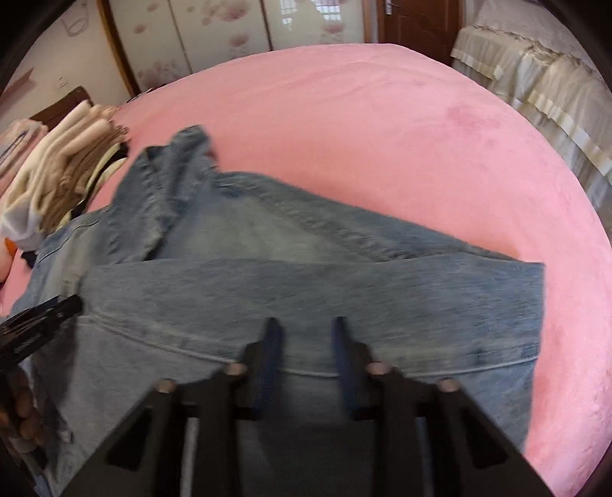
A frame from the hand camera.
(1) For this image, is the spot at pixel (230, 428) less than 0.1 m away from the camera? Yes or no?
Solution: yes
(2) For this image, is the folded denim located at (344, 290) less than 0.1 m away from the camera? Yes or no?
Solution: no
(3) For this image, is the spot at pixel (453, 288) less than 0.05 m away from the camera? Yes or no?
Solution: no
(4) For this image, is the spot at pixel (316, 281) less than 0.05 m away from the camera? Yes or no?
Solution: no
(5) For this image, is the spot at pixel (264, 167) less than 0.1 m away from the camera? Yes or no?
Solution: no
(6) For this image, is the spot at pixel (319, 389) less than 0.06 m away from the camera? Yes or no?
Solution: no
